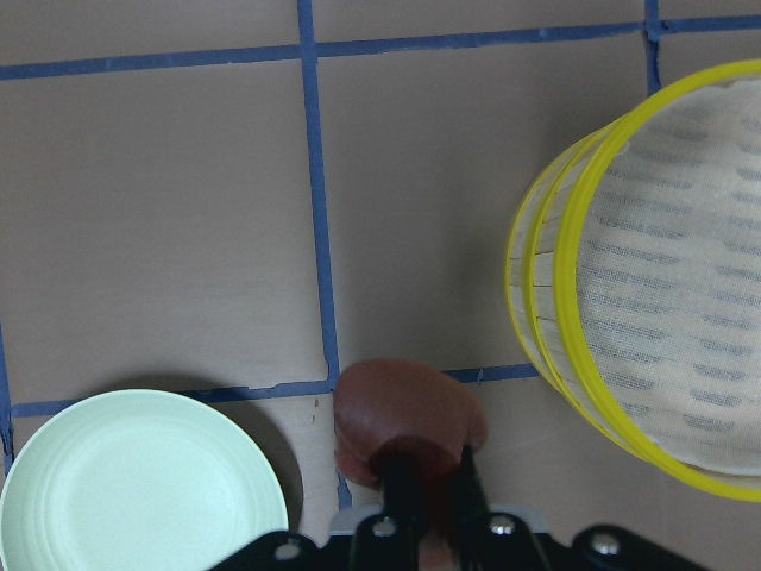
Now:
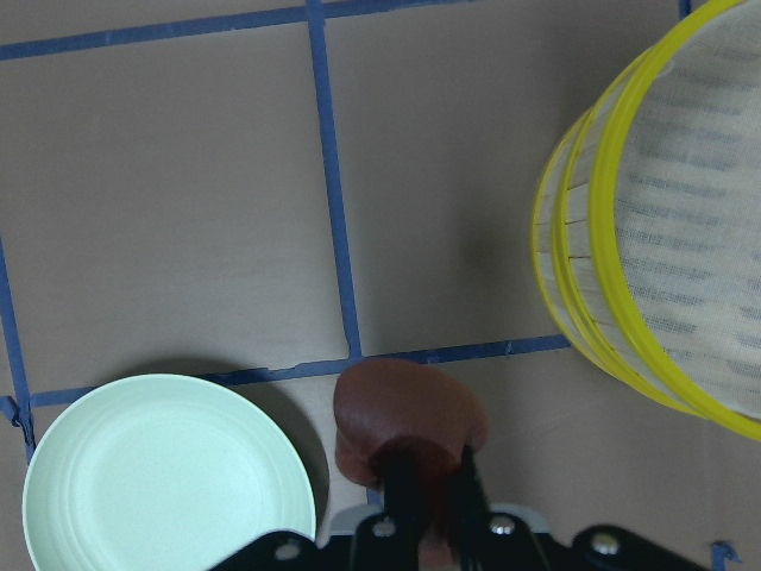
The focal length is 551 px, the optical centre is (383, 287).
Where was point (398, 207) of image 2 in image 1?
[381, 237]
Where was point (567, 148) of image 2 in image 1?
[540, 189]
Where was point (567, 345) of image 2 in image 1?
[536, 374]
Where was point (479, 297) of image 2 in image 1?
[454, 326]
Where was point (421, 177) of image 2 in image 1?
[403, 210]
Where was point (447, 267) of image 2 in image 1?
[425, 295]
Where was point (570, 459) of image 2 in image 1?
[536, 484]
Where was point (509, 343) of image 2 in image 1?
[481, 370]
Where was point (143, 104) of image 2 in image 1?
[139, 128]
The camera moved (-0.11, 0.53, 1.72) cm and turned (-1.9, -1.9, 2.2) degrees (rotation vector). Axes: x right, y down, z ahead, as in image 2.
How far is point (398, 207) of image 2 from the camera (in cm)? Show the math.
Same point in image 1: (381, 237)
Lens distortion: small
Without the rotation = (381, 237) rotated by (1.9, 1.9, -2.2) degrees = (397, 218)
Disparity in y = 218 - 207 = 11 px
Pixels from centre = 218 - 287 = -69 px
Depth = (focal length * move down - pixels from centre * move ahead) / disparity = (551 * 0.53 - (-69) * 1.72) / 11 = (292.03 - (-118.68)) / 11 = 410.71 / 11 = 37.3 cm
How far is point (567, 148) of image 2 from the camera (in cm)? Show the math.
Same point in image 1: (540, 189)
Lens distortion: small
Without the rotation = (540, 189) rotated by (1.9, 1.9, -2.2) degrees = (557, 163)
Disparity in y = 163 - 148 = 15 px
Pixels from centre = 163 - 287 = -124 px
Depth = (focal length * move down - pixels from centre * move ahead) / disparity = (551 * 0.53 - (-124) * 1.72) / 15 = (292.03 - (-213.28)) / 15 = 505.31 / 15 = 33.7 cm
